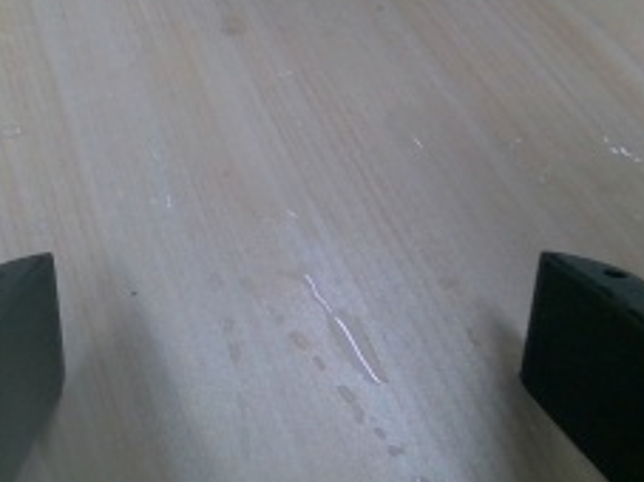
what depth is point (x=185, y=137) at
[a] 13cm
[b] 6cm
a
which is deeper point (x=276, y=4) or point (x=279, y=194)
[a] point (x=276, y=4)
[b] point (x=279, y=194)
a
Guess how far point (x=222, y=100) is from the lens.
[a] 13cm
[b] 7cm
a
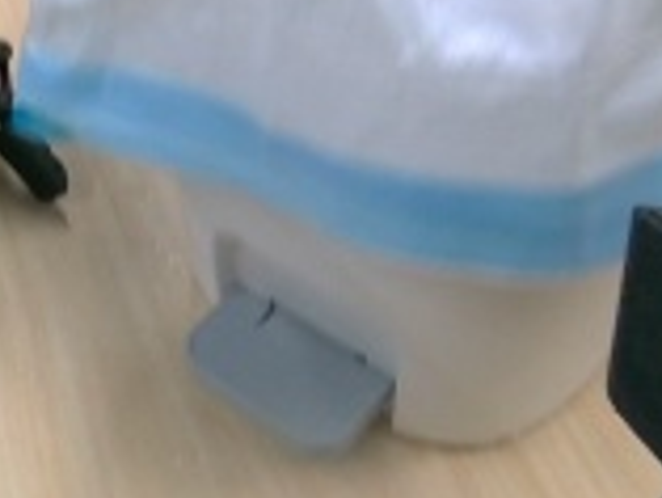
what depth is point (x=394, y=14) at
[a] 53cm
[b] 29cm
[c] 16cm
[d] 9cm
c
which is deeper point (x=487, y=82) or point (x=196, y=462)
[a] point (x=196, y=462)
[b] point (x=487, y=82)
a
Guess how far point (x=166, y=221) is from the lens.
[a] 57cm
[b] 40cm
b
